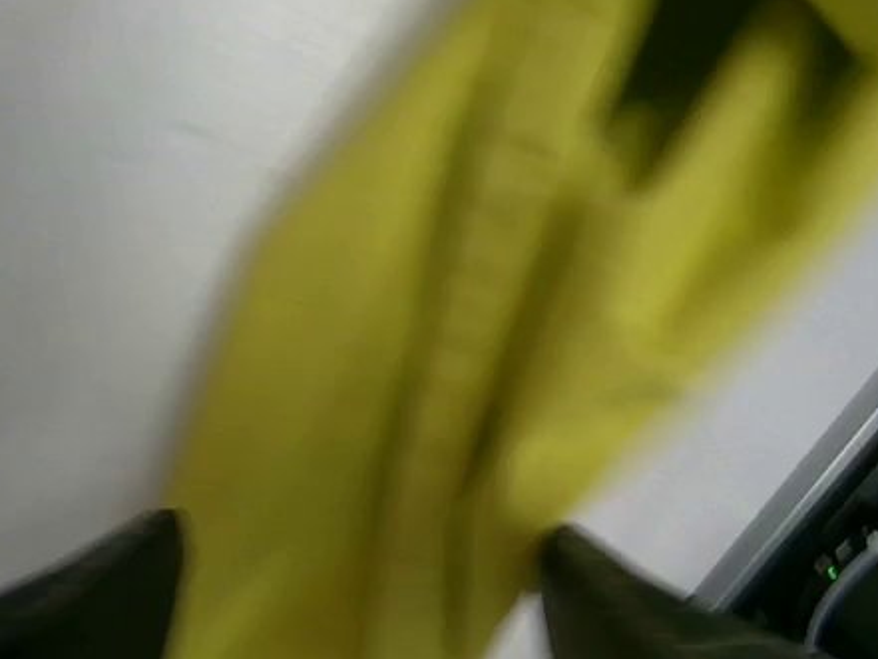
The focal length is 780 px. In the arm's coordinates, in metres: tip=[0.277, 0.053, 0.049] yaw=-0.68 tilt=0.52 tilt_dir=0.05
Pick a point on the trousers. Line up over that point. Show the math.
Trousers: at (419, 419)
Where the gripper would land: (308, 458)
Gap right in the picture ≈ 0.023 m
Gap up in the picture ≈ 0.008 m
Picture right, in the arm's axes = (cos(yaw), sin(yaw)) = (cos(-0.68), sin(-0.68)) = (0.778, -0.629)
Picture up, in the arm's axes = (-sin(yaw), cos(yaw)) = (0.629, 0.778)
Move = gap right × picture right + gap up × picture up = 0.023 × (0.778, -0.629) + 0.008 × (0.629, 0.778) = (0.023, -0.008) m
New position = tip + move = (0.277, 0.053) + (0.023, -0.008) = (0.300, 0.045) m
Length of the move = √(0.023² + (-0.008)²) = 0.024 m
Lined up before moving (within 0.02 m)? 0.024 ≥ 0.02, so no
